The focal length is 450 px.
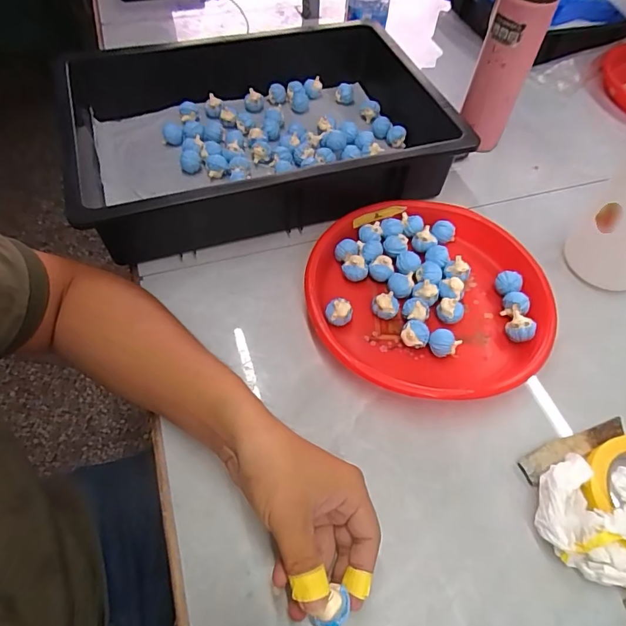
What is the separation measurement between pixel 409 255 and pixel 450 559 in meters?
0.30

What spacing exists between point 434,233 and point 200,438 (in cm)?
34.6

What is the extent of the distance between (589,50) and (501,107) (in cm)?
30.7

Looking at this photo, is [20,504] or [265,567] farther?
[20,504]

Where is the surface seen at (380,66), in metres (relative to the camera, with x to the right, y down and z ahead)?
(0.096, -0.351, 0.648)

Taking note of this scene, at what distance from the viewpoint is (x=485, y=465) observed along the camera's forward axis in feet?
1.31

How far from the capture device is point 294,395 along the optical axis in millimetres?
438

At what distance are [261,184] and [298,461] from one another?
0.906 ft

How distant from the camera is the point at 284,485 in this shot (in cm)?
31.0

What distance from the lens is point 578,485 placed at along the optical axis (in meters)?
0.37

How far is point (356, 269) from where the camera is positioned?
0.49m

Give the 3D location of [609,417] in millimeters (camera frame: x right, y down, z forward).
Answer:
(284, 100, 435)

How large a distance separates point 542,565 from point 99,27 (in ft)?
3.24

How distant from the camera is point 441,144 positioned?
1.669ft

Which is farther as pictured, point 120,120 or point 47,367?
point 47,367

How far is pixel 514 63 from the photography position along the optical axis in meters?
0.55

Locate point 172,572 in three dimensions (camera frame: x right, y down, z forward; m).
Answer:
(-0.109, 0.201, 0.353)

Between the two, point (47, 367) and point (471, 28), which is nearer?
point (471, 28)

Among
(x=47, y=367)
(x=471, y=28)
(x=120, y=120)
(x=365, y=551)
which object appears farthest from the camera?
(x=47, y=367)

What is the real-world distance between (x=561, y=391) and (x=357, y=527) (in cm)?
25.1

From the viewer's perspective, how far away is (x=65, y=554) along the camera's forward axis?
1.387 feet

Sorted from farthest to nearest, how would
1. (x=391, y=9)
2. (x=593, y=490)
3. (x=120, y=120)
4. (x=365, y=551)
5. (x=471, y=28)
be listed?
(x=391, y=9) → (x=471, y=28) → (x=120, y=120) → (x=593, y=490) → (x=365, y=551)

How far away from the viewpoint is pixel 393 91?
661 mm
